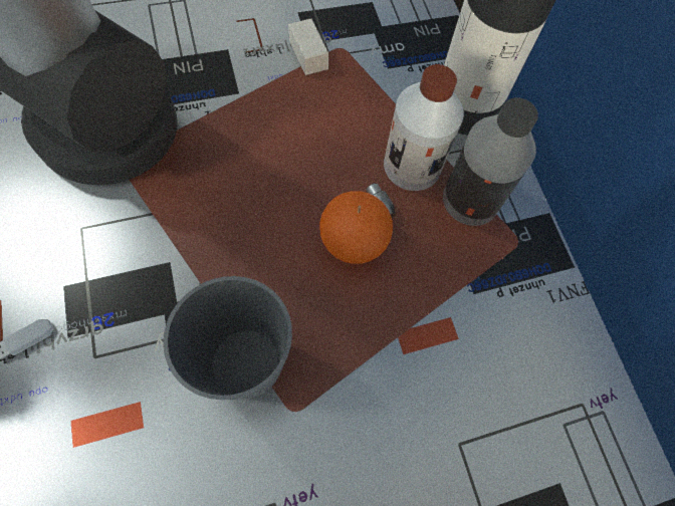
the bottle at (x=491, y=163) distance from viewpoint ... 44 centimetres
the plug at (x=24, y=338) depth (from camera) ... 47 centimetres
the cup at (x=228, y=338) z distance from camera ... 48 centimetres
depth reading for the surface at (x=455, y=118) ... 47 centimetres
